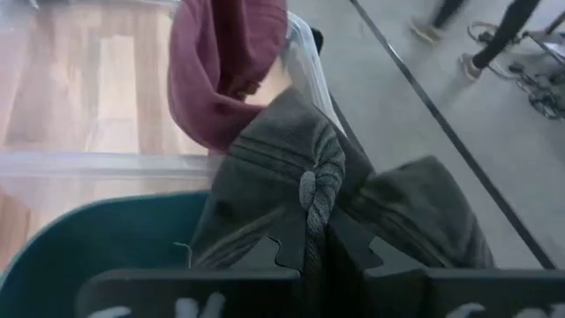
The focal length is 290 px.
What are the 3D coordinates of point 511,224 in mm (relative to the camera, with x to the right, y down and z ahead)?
(1207, 340, 1496)

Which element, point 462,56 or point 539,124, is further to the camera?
point 462,56

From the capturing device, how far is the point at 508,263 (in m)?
1.367

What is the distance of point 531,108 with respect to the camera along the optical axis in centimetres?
210.5

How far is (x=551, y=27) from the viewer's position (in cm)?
252.8

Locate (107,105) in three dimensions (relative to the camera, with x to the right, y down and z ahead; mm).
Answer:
(-222, -69, 358)

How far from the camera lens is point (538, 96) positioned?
7.068 feet

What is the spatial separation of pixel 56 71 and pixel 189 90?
1.121 feet

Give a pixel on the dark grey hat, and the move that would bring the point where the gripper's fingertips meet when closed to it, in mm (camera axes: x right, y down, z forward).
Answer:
(315, 196), offset (1, -6, -11)

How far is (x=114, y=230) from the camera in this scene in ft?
0.621

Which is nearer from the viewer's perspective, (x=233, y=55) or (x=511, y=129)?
(x=233, y=55)

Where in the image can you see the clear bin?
[107, 163]

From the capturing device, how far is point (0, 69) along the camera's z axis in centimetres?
35.5

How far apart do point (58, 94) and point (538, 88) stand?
117.69 inches

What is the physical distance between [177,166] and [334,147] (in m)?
0.100

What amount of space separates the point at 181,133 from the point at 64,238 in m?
0.205

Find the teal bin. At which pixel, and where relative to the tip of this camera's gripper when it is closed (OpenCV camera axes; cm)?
(84, 243), offset (-13.7, 3.4, 7.2)

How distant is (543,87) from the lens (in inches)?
87.90

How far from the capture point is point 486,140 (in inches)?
71.98

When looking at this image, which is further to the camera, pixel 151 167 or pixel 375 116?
pixel 375 116
